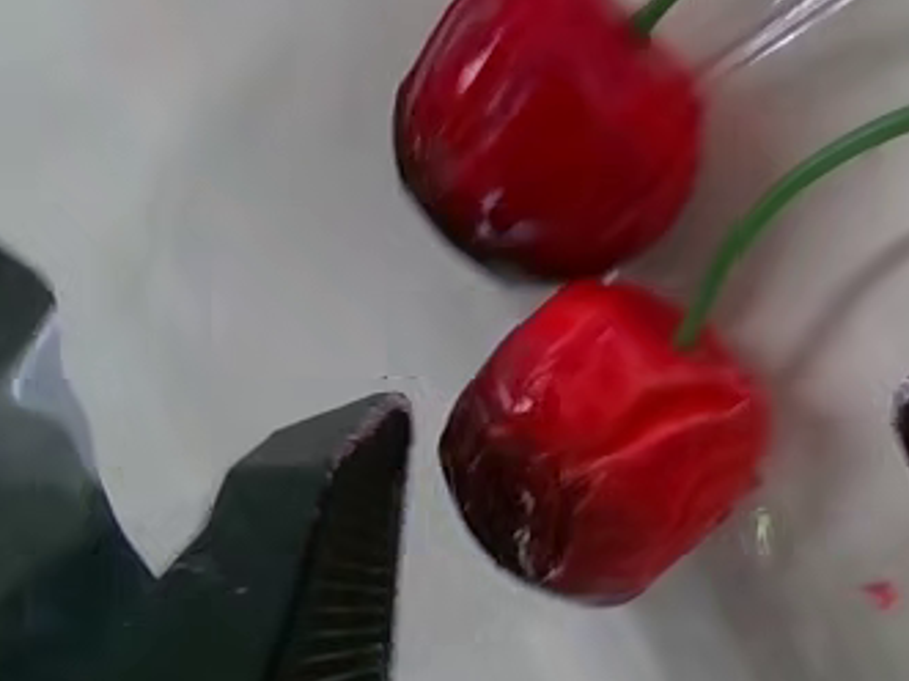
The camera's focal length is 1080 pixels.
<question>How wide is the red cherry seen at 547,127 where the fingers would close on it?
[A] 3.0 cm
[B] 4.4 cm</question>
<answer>[A]</answer>
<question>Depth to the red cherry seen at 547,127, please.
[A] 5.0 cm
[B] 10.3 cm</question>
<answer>[B]</answer>
